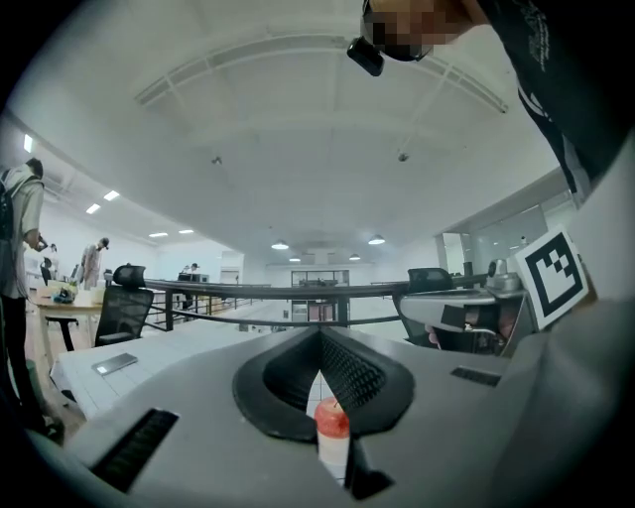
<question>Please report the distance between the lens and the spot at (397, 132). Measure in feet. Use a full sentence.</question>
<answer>Relative to the camera, the spot at (397, 132) sits at a depth of 6.8 feet.</answer>
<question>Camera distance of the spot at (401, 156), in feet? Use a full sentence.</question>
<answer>The distance between the camera and the spot at (401, 156) comes out to 6.3 feet.</answer>
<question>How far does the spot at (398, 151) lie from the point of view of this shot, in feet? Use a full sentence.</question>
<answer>The depth of the spot at (398, 151) is 8.1 feet.</answer>
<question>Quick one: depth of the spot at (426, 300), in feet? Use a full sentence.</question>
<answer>Measured from the camera, the spot at (426, 300) is 0.5 feet away.</answer>
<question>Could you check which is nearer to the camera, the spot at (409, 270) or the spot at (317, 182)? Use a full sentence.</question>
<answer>Checking the spot at (409, 270) against the spot at (317, 182), the one with less depth is the spot at (409, 270).</answer>
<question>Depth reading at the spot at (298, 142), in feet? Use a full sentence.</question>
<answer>The scene depth at the spot at (298, 142) is 7.8 feet.</answer>
